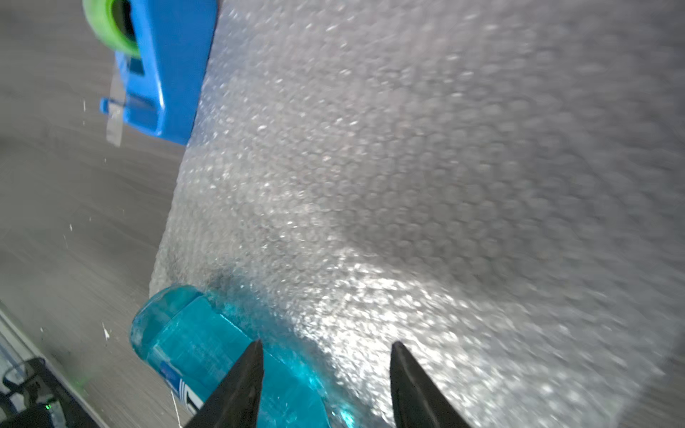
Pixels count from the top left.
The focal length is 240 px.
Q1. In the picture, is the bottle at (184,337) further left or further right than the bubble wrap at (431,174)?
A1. Left

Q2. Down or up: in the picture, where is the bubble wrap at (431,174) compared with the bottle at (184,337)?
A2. Up

